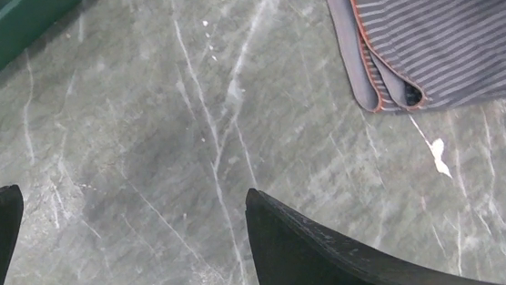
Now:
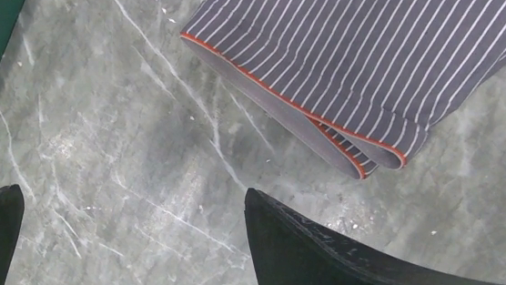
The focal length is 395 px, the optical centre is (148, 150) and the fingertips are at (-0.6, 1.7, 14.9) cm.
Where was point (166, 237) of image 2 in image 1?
[146, 231]
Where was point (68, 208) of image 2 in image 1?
[64, 179]
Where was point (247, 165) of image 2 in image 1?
[233, 192]
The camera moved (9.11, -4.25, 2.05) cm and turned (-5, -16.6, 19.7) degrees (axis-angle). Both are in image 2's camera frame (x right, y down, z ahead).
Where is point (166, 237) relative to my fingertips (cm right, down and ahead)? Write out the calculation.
Match in image 1: (146, 231)
Lens distortion: small
Without the rotation = (146, 231) rotated by (5, 16.6, -19.7) degrees = (284, 175)
Disparity in x = 284 - 166 = 118 px
Pixels from centre = 284 - 148 = 136 px
Depth = (focal length · move right - pixels from centre · move ahead) / disparity = (395 · 9.11 - 136 · 2.05) / 118 = (3598.45 - 278.8) / 118 = 3319.65 / 118 = 28.1 cm
Right of the camera = (x - centre x) · depth / focal length = (166 - 148) · 28.1 / 395 = 1.3 cm
Down from the camera = (y - centre y) · depth / focal length = (237 - 150) · 28.1 / 395 = 6.2 cm
Offset = (right, down, depth) - fingertips = (1.3, 6.2, 28.1) - (-0.6, 1.7, 14.9) = (1.9, 4.5, 13.2) cm
Between the fingers? no
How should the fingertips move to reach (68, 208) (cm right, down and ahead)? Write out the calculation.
Match in image 1: (64, 179)
Lens distortion: small
Without the rotation = (64, 179) rotated by (5, 16.6, -19.7) degrees = (186, 151)
Disparity in x = 186 - 68 = 118 px
Pixels from centre = 186 - 148 = 38 px
Depth = (focal length · move right - pixels from centre · move ahead) / disparity = (395 · 9.11 - 38 · 2.05) / 118 = (3598.45 - 77.9) / 118 = 3520.55 / 118 = 29.8 cm
Right of the camera = (x - centre x) · depth / focal length = (68 - 148) · 29.8 / 395 = -6.0 cm
Down from the camera = (y - centre y) · depth / focal length = (208 - 150) · 29.8 / 395 = 4.4 cm
Offset = (right, down, depth) - fingertips = (-6.0, 4.4, 29.8) - (-0.6, 1.7, 14.9) = (-5.4, 2.7, 14.9) cm
Between the fingers? no
